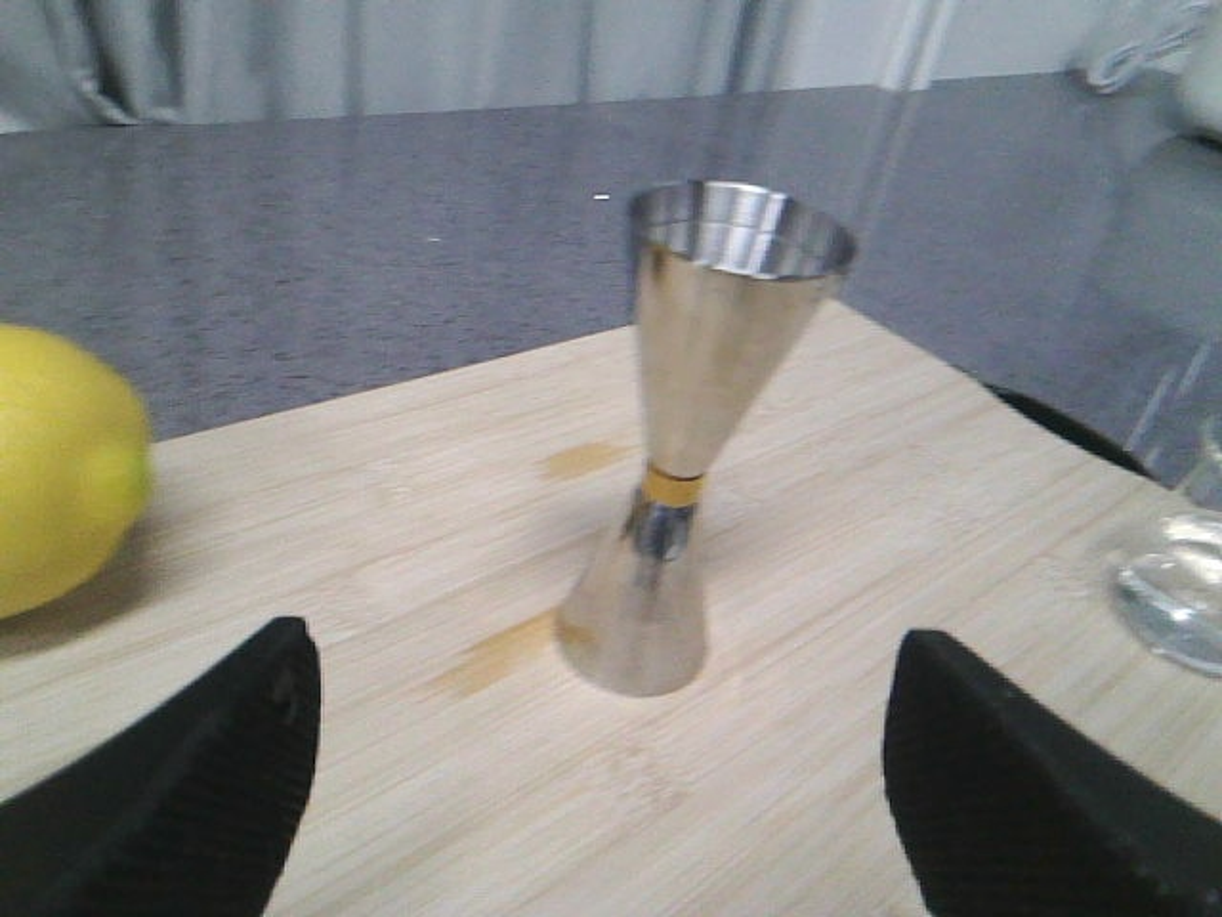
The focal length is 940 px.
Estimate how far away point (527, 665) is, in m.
0.234
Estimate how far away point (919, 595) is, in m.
0.280
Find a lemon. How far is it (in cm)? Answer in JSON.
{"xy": [73, 421], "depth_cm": 20.3}
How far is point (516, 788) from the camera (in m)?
0.204
